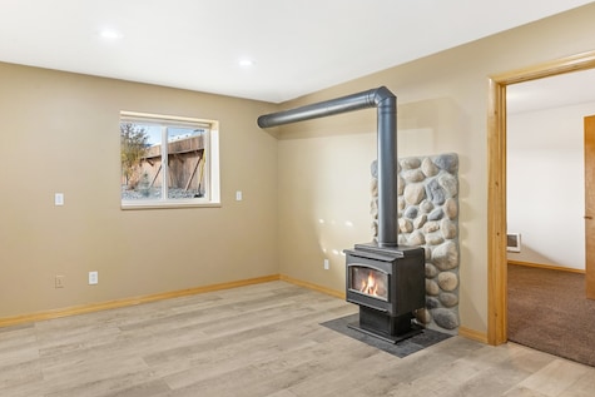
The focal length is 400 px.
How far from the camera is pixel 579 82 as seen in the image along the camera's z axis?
4.95 meters

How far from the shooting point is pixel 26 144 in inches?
147

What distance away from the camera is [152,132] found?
4.72 m

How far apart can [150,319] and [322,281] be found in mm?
2064

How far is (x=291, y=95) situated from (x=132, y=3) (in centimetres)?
279

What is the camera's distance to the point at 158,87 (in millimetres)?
4536

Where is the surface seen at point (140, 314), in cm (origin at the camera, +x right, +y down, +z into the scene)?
(-157, 117, 397)

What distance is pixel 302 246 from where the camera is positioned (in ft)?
17.2

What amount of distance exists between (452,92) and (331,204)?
1.87 meters

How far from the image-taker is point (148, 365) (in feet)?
9.30

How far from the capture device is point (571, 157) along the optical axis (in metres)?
6.27

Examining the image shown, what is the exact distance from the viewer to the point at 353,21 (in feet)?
9.63

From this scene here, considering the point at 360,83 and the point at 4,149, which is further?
the point at 360,83

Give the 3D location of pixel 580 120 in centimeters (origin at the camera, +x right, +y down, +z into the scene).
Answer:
(417, -115, 615)

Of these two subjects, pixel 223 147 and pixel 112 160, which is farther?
pixel 223 147

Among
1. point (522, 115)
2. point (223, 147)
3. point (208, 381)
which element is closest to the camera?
point (208, 381)

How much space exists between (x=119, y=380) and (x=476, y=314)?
277 cm

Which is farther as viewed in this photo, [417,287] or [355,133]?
[355,133]

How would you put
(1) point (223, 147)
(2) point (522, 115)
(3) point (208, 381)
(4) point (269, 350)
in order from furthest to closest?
(2) point (522, 115), (1) point (223, 147), (4) point (269, 350), (3) point (208, 381)

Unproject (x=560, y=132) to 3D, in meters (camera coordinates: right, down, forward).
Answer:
(4.00, -1.01, 6.34)

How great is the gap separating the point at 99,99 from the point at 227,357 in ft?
9.70

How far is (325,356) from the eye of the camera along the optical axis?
3027mm

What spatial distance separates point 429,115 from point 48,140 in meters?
3.65
